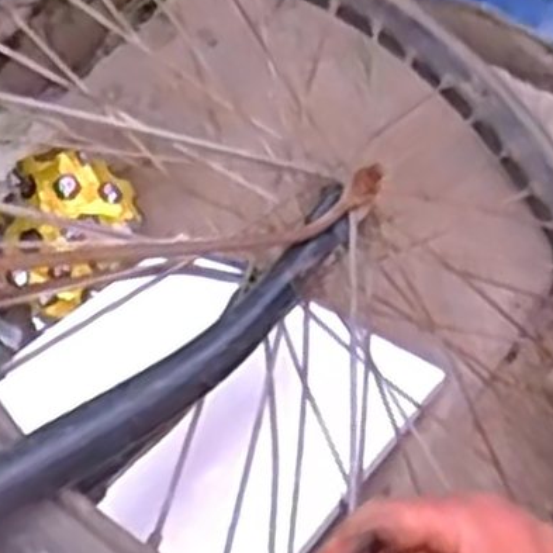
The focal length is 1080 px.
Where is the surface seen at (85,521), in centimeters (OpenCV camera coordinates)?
(-8.7, 11.2, 52.0)

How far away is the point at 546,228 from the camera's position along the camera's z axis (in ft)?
2.861

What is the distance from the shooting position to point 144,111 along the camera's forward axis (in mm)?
1037

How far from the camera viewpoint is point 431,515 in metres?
0.422

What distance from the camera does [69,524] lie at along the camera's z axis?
0.514 metres

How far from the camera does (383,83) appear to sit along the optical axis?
0.973m

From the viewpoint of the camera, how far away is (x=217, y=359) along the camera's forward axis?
579mm

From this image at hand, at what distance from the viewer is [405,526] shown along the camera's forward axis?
0.423 m

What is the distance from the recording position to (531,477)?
74.6cm

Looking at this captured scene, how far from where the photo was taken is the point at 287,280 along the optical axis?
0.610m
